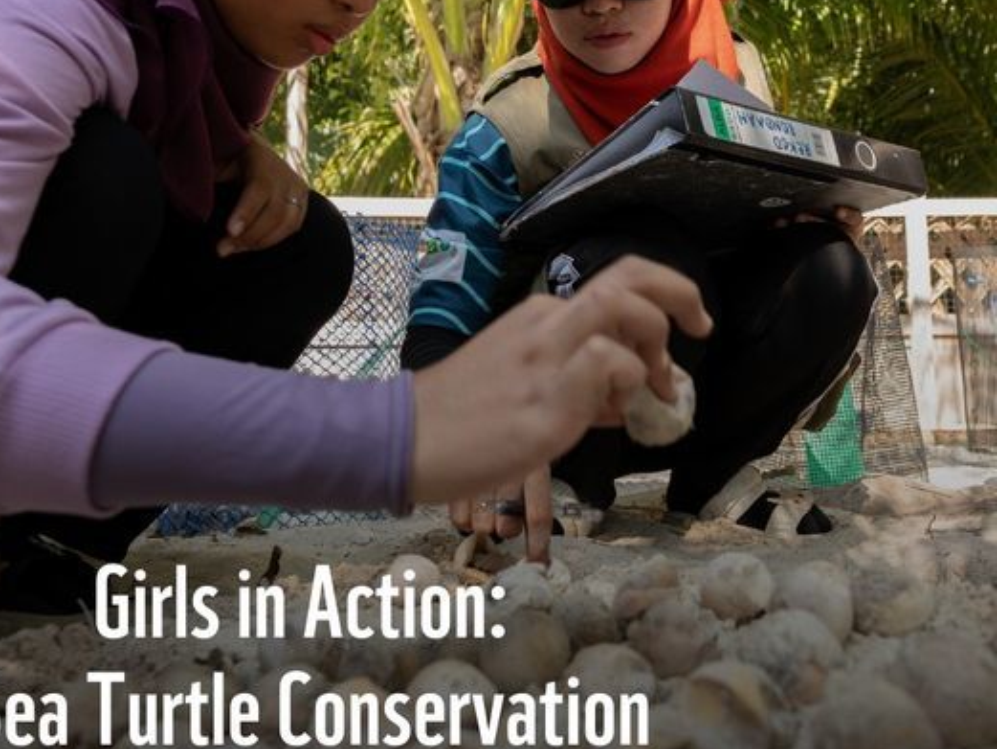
> Depth of the black trousers seen at x=743, y=355 from the viewer (feet)?
5.3
